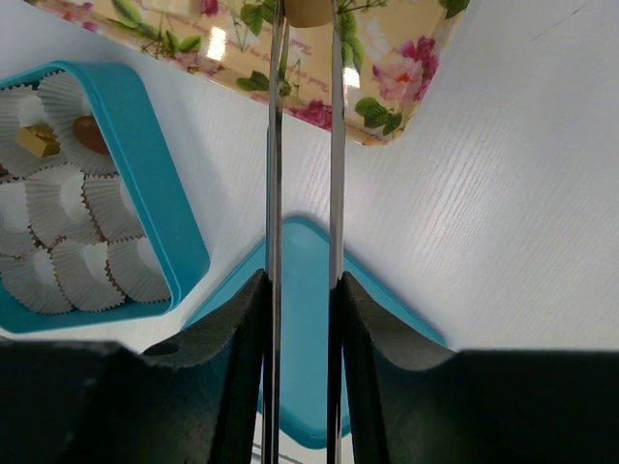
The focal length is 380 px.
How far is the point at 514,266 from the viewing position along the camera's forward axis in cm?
27.8

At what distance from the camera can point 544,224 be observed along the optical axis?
0.862 ft

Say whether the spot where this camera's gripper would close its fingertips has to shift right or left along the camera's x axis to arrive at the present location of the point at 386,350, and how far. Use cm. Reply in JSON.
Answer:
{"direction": "right", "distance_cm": 1.7}

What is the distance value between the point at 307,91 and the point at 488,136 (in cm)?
12.4

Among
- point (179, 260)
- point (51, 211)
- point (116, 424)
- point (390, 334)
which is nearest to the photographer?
point (116, 424)

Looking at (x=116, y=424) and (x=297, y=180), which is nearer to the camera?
(x=116, y=424)

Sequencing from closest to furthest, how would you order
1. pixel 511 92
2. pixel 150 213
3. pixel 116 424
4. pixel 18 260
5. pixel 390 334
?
1. pixel 116 424
2. pixel 390 334
3. pixel 511 92
4. pixel 150 213
5. pixel 18 260

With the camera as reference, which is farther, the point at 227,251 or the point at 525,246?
the point at 227,251

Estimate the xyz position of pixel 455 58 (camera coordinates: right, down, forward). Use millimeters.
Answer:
(90, -108, 234)

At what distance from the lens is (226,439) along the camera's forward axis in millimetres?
72

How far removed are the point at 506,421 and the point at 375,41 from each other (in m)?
0.247

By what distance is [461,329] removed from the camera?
0.306 meters

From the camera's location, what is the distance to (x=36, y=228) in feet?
1.013

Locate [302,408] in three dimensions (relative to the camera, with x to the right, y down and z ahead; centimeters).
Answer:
(-0.9, 17.4, 37.0)

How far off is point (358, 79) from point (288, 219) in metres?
0.114

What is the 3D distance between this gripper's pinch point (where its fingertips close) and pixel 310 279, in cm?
16.4

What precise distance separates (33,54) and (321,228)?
255 millimetres

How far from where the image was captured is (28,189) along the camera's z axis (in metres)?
0.295

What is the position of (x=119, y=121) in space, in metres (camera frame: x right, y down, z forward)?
(-0.124, -0.072, 0.244)

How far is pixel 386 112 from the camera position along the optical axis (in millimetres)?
252

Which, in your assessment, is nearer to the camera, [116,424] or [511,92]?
[116,424]

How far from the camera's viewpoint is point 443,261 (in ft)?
0.939

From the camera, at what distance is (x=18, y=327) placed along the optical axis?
1.070 feet

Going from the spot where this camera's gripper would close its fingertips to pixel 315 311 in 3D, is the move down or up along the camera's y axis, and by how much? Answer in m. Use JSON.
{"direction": "down", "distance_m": 0.050}

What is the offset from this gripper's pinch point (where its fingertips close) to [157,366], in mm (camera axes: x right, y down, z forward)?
(-15, -2, -106)

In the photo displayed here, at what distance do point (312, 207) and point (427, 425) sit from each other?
9.72 inches

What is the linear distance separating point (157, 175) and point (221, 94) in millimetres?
74
